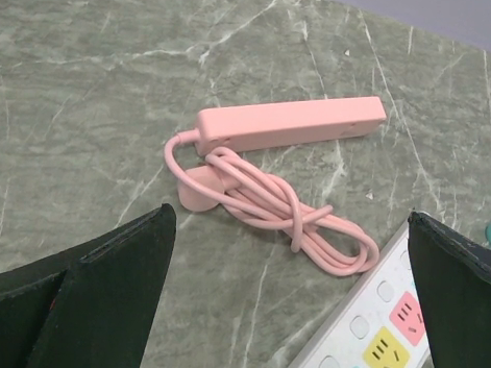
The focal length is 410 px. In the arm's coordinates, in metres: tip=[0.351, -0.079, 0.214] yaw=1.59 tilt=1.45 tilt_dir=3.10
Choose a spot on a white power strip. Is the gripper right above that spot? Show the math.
White power strip: at (360, 363)
Spot straight below the gripper: (186, 320)
Error right in the picture ≈ 0.132 m
Error up in the picture ≈ -0.025 m
Picture right, in the arm's axes = (cos(yaw), sin(yaw)) = (cos(1.59), sin(1.59)) = (-0.019, 1.000)
Picture up, in the arm's axes = (-sin(yaw), cos(yaw)) = (-1.000, -0.019)
Move = error right × picture right + error up × picture up = 0.132 × (-0.019, 1.000) + (-0.025) × (-1.000, -0.019) = (0.022, 0.132) m
Target = tip + move = (0.351, -0.079) + (0.022, 0.132) = (0.373, 0.053) m
Distance to move = √(0.022² + 0.132²) = 0.134 m
Lined up (within 0.02 m)? 0.134 ≥ 0.02, so no
